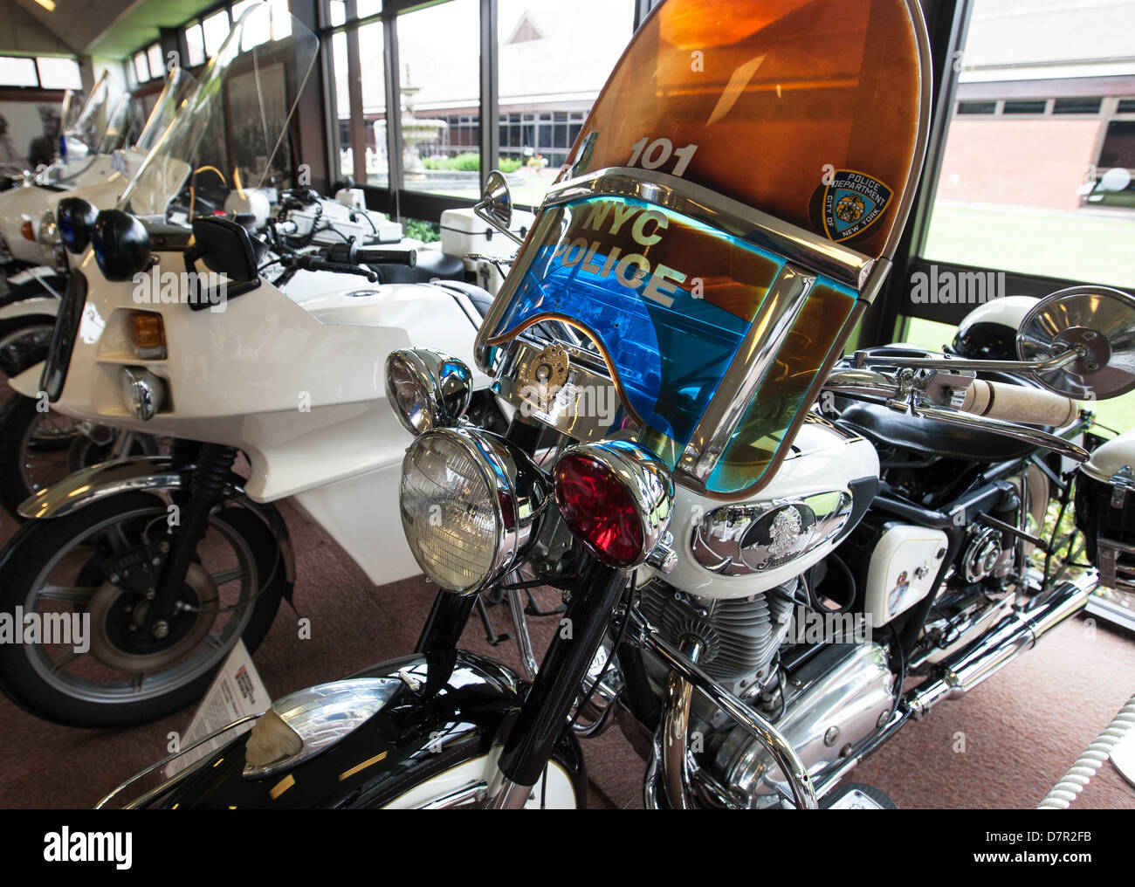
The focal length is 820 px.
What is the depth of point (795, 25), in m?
0.70
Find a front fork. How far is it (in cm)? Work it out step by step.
Pixel: (547, 681)
Endpoints: (486, 803), (590, 560)
Size in the image = √((590 − 486)² + (803 − 560)²) = 264 px
True size ≈ 24.5 cm
Distance = focal length × true size / size in the image = 820 × 24.5 / 264 = 76.1 cm
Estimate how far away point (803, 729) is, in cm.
105.1
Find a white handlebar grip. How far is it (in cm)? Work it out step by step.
Pixel: (1020, 404)
Endpoints: (966, 396), (1078, 413)
Size in the image = √((1078 − 966)² + (413 − 396)²) = 113 px
True size ≈ 12.0 cm
Distance = focal length × true size / size in the image = 820 × 12.0 / 113 = 87.1 cm
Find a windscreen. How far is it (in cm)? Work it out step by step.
Pixel: (90, 122)
Endpoints: (69, 160), (106, 72)
Size in the image = √((106 − 69)² + (160 − 72)²) = 95 px
True size ≈ 39.9 cm
Distance = focal length × true size / size in the image = 820 × 39.9 / 95 = 344.4 cm
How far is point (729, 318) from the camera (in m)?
0.70
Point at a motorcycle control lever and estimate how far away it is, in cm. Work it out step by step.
Pixel: (952, 397)
Endpoints: (833, 372), (1088, 454)
Size in the image = √((1088 − 833)² + (454 − 372)²) = 268 px
True size ≈ 26.6 cm
Distance = focal length × true size / size in the image = 820 × 26.6 / 268 = 81.4 cm
